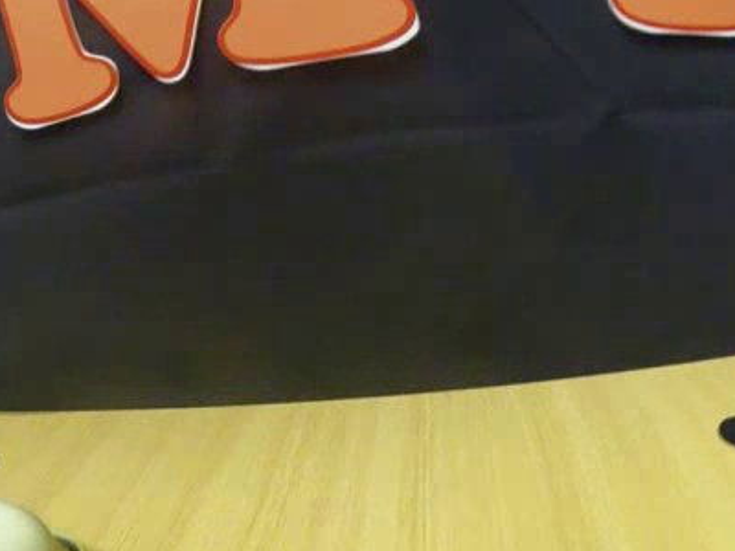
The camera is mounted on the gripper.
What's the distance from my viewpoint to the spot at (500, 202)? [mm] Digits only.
462

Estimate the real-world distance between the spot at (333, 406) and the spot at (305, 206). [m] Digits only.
0.242

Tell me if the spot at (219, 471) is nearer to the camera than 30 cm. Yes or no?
no

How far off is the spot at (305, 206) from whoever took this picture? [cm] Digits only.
47.4

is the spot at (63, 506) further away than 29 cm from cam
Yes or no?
yes

